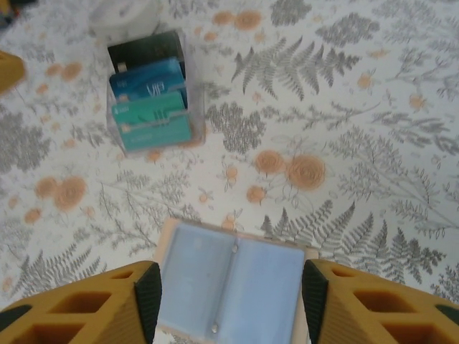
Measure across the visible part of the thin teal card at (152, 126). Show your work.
Real span: about 5.8 cm
Opposite edges: (146, 98), (157, 146)
Span in the image = sqrt((157 - 146)^2 + (146 - 98)^2) = 49 px
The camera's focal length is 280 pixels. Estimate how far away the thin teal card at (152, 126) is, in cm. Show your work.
Distance = focal length * real span / span in the image = 280 * 5.8 / 49 = 33.1 cm
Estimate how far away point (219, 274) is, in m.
0.268
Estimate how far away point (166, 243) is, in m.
0.291
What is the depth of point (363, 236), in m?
0.259
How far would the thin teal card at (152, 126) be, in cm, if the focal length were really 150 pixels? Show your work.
Distance = focal length * real span / span in the image = 150 * 5.8 / 49 = 17.8 cm
